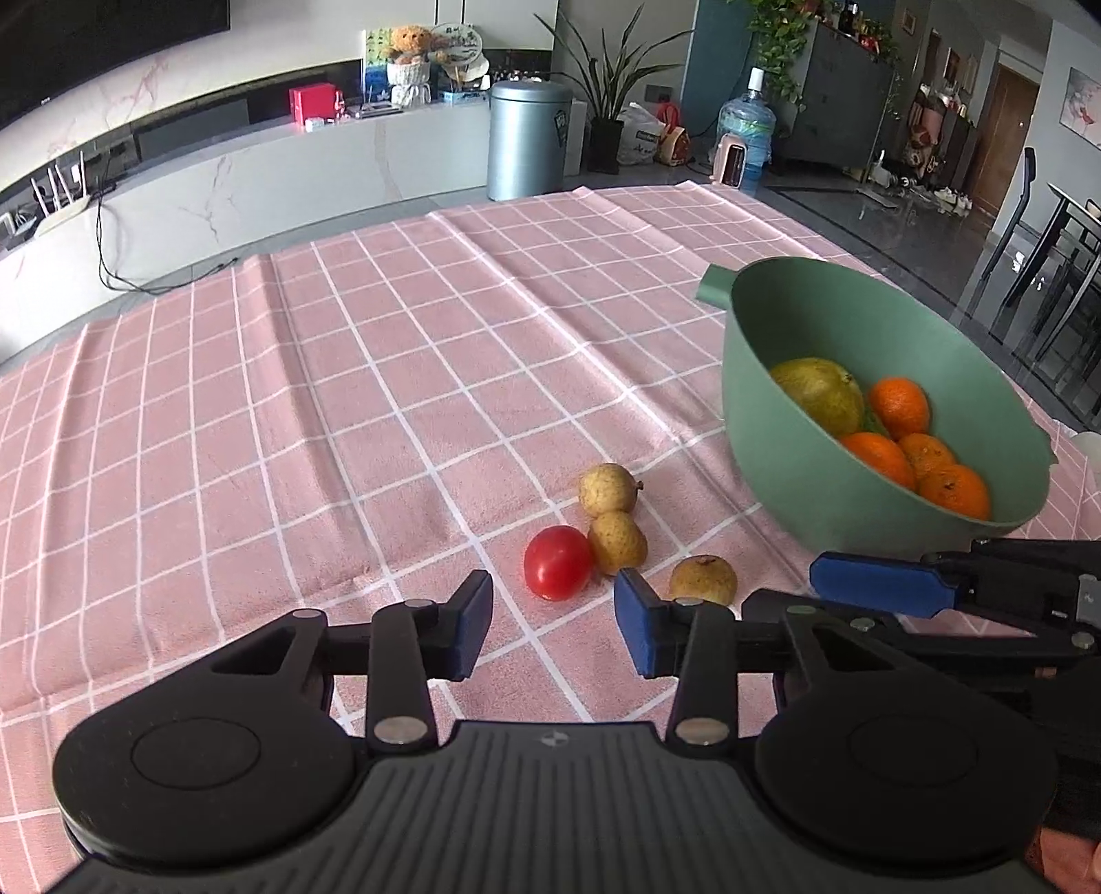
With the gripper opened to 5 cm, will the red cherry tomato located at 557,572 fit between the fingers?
Yes.
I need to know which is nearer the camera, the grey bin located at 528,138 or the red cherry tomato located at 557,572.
red cherry tomato
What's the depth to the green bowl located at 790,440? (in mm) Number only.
177
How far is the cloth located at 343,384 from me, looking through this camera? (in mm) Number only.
273
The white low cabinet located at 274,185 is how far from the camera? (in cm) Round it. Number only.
118
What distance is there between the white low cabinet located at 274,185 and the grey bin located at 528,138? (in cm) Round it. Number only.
76
